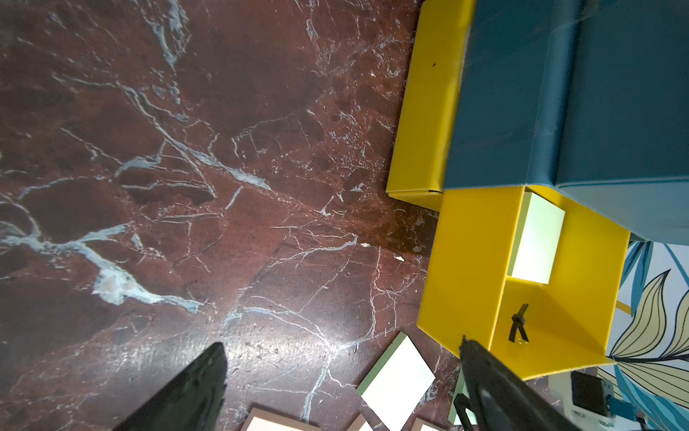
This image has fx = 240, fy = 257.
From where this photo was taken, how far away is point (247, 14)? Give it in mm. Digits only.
197
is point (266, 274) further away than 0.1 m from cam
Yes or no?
yes
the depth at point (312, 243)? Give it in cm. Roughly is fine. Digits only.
23
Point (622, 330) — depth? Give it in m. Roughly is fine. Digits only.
0.57
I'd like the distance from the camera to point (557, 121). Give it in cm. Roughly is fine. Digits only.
13
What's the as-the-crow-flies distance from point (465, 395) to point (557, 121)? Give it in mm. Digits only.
315
